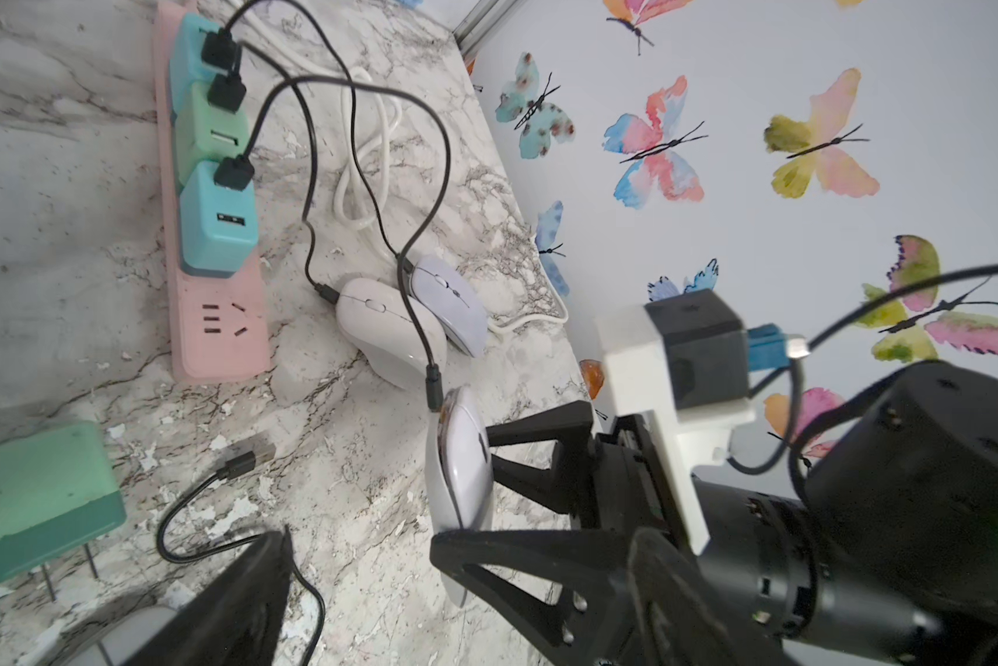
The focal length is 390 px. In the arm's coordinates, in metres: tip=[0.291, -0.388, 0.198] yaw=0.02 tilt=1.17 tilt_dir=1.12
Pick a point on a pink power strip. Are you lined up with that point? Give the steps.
Pink power strip: at (216, 309)
Where the gripper would land if it went straight down: (202, 547)
Gap right in the image ≈ -0.031 m, ignoring height (the point only appears right of the landing spot because of the viewpoint)
Gap up in the image ≈ 0.110 m
Image right, in the arm's axes = (cos(yaw), sin(yaw)) = (cos(0.02), sin(0.02)) = (1.000, 0.020)
Image up, in the arm's axes = (-sin(yaw), cos(yaw)) = (-0.020, 1.000)
Move = gap right * image right + gap up * image up = -0.031 * (1.000, 0.020) + 0.110 * (-0.020, 1.000) = (-0.033, 0.109) m
New position = tip + move = (0.291, -0.388) + (-0.033, 0.109) = (0.258, -0.279) m
Distance to move = sqrt((-0.033)^2 + 0.109^2) = 0.114 m
Lined up (within 0.02 m)? 0.114 >= 0.02, so no
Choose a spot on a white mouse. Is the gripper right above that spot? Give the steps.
White mouse: at (457, 450)
Where the gripper would land if it went straight down: (202, 547)
Gap right in the image ≈ 0.046 m
Gap up in the image ≈ 0.033 m
Image right, in the arm's axes = (cos(yaw), sin(yaw)) = (cos(0.02), sin(0.02)) = (1.000, 0.020)
Image up, in the arm's axes = (-sin(yaw), cos(yaw)) = (-0.020, 1.000)
Move = gap right * image right + gap up * image up = 0.046 * (1.000, 0.020) + 0.033 * (-0.020, 1.000) = (0.045, 0.034) m
New position = tip + move = (0.291, -0.388) + (0.045, 0.034) = (0.336, -0.354) m
Distance to move = sqrt(0.045^2 + 0.034^2) = 0.056 m
Lined up (within 0.02 m)? 0.056 >= 0.02, so no
